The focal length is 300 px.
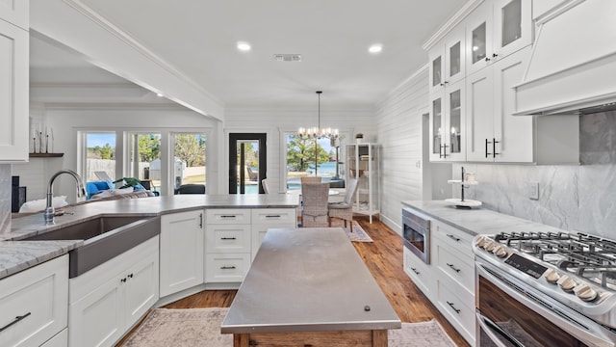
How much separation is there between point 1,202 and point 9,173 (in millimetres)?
195

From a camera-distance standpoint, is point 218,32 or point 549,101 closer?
point 549,101

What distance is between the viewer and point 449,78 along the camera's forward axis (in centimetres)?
289

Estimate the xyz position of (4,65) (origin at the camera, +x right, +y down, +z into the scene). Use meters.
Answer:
(-1.55, -0.55, 1.52)

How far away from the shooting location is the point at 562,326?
1099mm

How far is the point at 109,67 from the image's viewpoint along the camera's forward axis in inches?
119

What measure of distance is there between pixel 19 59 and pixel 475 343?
9.90 ft

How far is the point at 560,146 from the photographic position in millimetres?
1871

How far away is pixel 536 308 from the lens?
122cm

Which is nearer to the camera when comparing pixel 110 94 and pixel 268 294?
pixel 268 294

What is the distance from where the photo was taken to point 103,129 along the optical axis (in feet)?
23.1

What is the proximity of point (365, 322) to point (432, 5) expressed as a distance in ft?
9.43

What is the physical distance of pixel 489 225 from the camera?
211 centimetres

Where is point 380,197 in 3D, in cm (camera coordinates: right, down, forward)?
(171, 56, 700)

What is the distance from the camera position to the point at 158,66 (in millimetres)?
4078

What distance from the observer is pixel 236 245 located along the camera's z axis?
310 cm

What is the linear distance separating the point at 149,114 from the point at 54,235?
18.8 ft

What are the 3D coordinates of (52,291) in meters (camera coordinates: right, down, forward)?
(-1.27, 0.59, 1.48)

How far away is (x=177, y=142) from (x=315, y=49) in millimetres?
4943

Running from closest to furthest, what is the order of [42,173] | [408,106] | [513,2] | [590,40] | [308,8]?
[590,40] < [513,2] < [308,8] < [408,106] < [42,173]

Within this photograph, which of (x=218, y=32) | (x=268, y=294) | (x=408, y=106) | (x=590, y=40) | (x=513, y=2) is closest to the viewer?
(x=268, y=294)

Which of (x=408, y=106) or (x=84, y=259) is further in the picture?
(x=408, y=106)

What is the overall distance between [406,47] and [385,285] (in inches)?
114
